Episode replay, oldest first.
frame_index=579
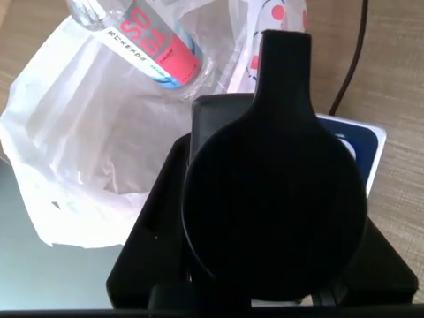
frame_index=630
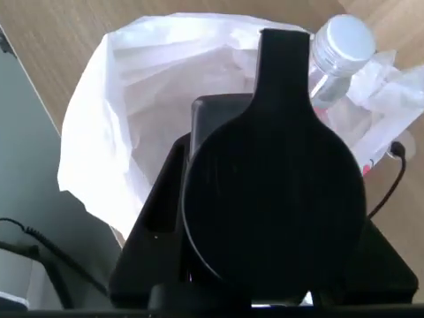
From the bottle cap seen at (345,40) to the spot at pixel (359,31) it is 0.4 inches.
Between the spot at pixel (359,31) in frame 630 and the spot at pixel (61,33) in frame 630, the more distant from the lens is the spot at pixel (61,33) in frame 630.
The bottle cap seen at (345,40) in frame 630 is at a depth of 7.0 inches.
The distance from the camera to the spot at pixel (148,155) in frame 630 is 13.4 inches.
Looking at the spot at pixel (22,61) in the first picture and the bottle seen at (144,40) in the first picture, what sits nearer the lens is the bottle seen at (144,40) in the first picture.
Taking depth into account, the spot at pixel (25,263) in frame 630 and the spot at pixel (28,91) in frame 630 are 22.6 inches apart.
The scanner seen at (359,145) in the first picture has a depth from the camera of 7.4 inches.
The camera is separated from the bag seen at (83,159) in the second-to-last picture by 14.7 inches.
